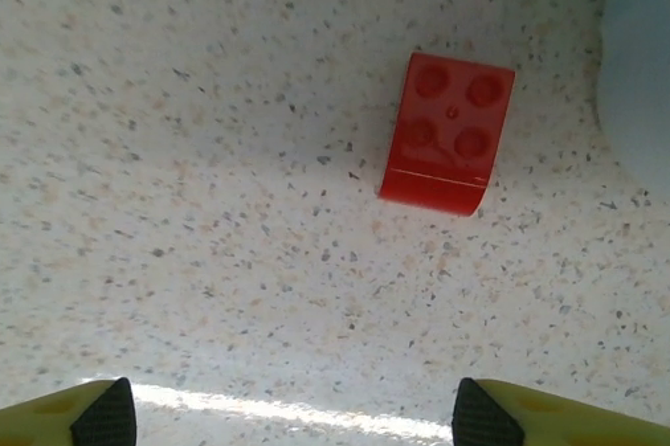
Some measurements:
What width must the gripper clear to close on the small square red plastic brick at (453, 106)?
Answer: 1.2 inches
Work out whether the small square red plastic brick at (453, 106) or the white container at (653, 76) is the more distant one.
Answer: The small square red plastic brick
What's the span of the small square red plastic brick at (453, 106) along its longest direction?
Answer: 1.8 inches
